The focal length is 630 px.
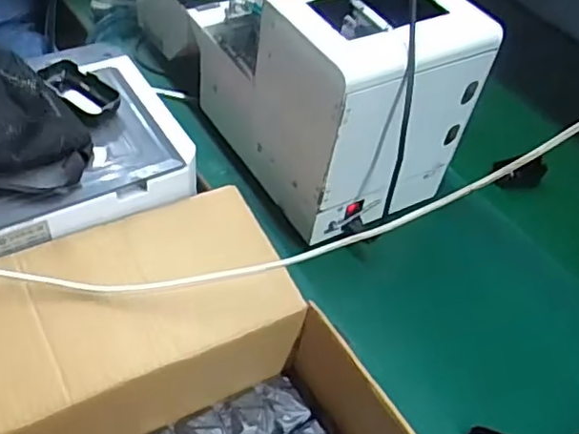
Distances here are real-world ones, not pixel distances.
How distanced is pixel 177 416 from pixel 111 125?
368 mm

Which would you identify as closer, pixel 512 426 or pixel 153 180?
pixel 153 180

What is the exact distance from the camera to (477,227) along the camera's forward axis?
1037 mm

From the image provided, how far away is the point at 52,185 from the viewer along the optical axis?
66.8 centimetres

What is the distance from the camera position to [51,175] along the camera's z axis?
67.9 centimetres

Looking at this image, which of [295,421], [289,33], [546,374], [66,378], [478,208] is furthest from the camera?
[478,208]

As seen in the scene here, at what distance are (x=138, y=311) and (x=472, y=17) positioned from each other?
478 mm

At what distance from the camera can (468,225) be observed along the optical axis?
3.412ft

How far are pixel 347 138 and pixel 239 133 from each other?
25.5 centimetres

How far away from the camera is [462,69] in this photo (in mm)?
727

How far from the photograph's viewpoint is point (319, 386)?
77.9 cm

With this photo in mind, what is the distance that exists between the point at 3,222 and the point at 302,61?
1.203ft

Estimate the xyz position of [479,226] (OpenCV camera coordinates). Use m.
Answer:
(0.305, 0.016, 1.038)

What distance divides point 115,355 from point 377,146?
376mm

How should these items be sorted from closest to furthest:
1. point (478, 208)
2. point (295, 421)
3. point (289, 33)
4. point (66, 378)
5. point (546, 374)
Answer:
point (66, 378)
point (289, 33)
point (295, 421)
point (546, 374)
point (478, 208)

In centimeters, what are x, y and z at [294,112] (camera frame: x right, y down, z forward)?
(0.5, -12.4, 74.8)

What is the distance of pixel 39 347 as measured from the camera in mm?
619

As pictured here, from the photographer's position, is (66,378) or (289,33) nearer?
(66,378)

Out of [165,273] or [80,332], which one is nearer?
[80,332]

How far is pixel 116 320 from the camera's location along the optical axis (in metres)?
0.66

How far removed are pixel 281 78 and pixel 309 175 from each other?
12.0cm

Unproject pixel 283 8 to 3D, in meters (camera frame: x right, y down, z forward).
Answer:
(-0.007, -0.225, 0.681)

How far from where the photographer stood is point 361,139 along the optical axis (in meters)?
0.71
